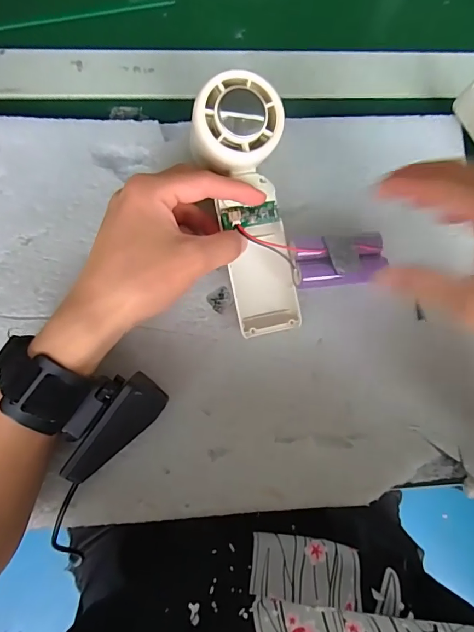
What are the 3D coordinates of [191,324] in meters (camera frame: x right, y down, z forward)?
(-0.032, 0.006, 0.298)

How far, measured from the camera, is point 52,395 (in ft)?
0.742

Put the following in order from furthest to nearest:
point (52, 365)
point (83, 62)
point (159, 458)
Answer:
point (83, 62) > point (159, 458) > point (52, 365)

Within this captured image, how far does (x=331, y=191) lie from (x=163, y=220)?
0.148 metres

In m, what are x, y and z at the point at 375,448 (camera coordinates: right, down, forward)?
(0.095, 0.091, 0.291)

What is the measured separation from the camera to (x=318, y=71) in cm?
33.5

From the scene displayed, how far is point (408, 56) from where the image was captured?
0.342 metres

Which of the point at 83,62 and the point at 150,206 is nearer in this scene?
the point at 150,206

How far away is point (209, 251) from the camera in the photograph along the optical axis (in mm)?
249

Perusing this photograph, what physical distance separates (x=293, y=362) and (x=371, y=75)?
242mm

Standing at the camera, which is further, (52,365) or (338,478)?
(338,478)

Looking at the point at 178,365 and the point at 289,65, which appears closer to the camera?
the point at 178,365

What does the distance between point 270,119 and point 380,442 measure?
22.7 centimetres

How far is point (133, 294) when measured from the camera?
22.9 centimetres

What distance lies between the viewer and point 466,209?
21.0 centimetres

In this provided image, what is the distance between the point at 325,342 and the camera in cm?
30.0

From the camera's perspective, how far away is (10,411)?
21.8cm

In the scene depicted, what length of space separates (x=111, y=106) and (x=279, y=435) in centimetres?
27.6

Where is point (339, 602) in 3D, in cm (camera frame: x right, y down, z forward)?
(7.4, 20.6, 30.6)

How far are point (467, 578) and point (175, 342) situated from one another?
1.055 metres

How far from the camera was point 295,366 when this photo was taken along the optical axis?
0.979 ft

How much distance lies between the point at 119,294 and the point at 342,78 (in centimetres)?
25.9

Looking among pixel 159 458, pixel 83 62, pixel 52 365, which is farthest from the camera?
pixel 83 62
